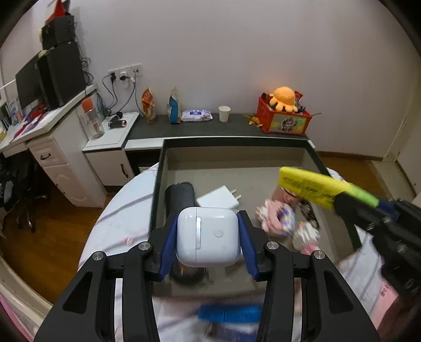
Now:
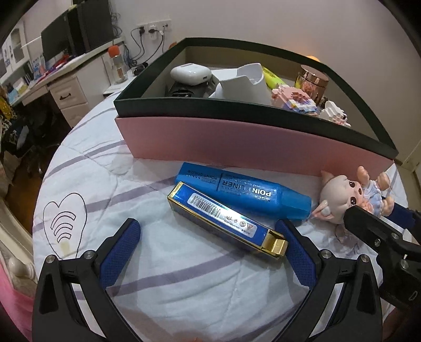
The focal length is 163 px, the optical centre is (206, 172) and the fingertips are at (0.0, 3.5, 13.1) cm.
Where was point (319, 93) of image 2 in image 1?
[298, 200]
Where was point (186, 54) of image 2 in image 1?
[168, 156]
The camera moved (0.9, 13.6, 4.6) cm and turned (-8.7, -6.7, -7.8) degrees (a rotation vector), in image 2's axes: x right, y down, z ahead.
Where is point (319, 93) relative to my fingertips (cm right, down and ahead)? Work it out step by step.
Match in image 1: (298, 200)
Lens distortion: too large to triangulate
Estimated depth ≈ 16.1 cm
Right of the camera ≈ 15.2 cm
Down from the camera ≈ -10.7 cm
From the fingertips = (right, down, depth) − fingertips = (15.2, -10.7, 16.1) − (0.0, 3.5, 13.1) = (15.2, -14.2, 3.0) cm
Would the fingertips close on that exact spot? no
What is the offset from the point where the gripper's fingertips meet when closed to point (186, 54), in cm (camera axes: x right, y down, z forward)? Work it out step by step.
Match in image 1: (168, 156)
Lens distortion: too large to triangulate
Estimated depth ≈ 23.2 cm
Right of the camera ≈ -3.6 cm
Down from the camera ≈ -21.2 cm
From the fingertips = (right, down, depth) − fingertips = (-3.6, -21.2, 23.2) − (0.0, 3.5, 13.1) = (-3.6, -24.7, 10.1) cm
Would the fingertips close on that exact spot? no
